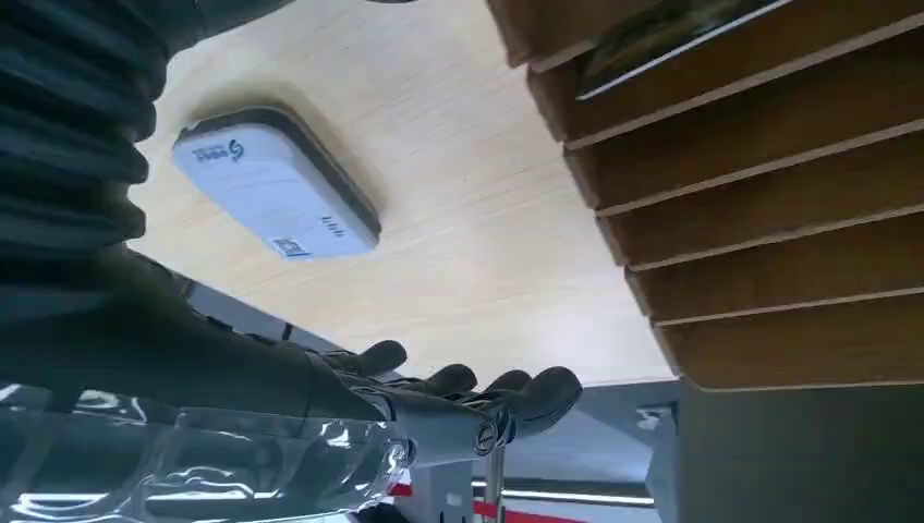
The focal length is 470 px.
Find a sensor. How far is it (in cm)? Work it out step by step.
Location: (272, 180)
Edges: (214, 118), (350, 254)
Apparent size = √((350 - 214)² + (254 - 118)²) = 192 px
Actual size ≈ 13.5 cm
Depth = focal length × actual size / apparent size = 470 × 13.5 / 192 = 33.0 cm
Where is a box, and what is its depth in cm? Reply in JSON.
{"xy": [785, 196], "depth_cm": 15.7}
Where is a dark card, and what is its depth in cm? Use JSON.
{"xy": [666, 33], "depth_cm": 10.4}
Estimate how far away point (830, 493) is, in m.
0.221
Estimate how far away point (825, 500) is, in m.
0.220
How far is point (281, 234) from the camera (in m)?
0.363
